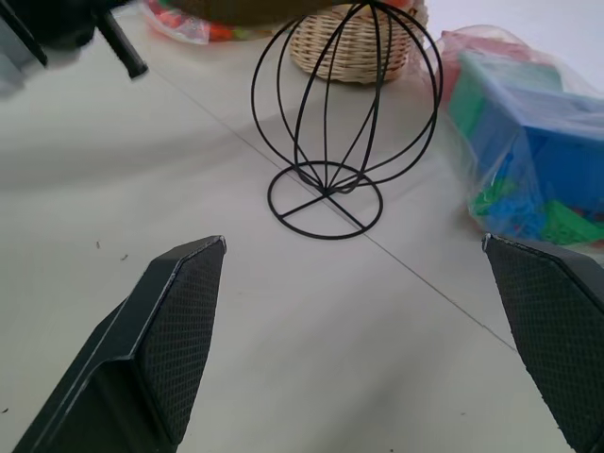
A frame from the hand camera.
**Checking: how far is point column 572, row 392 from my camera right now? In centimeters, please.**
7

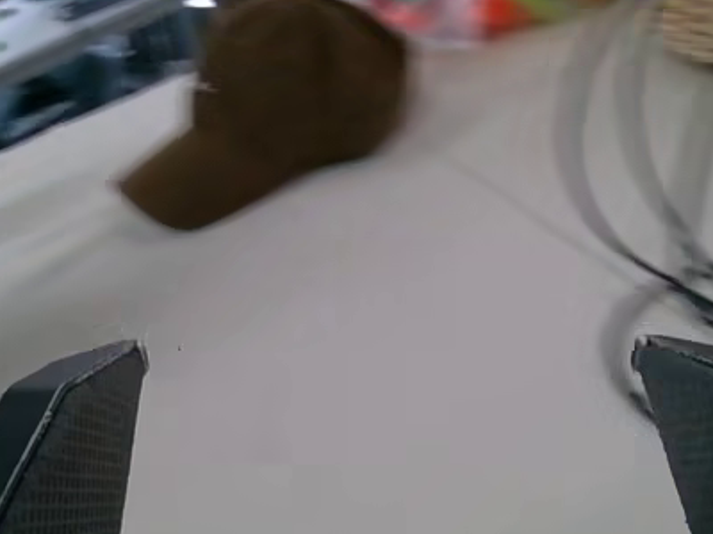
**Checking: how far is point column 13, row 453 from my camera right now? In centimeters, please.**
6

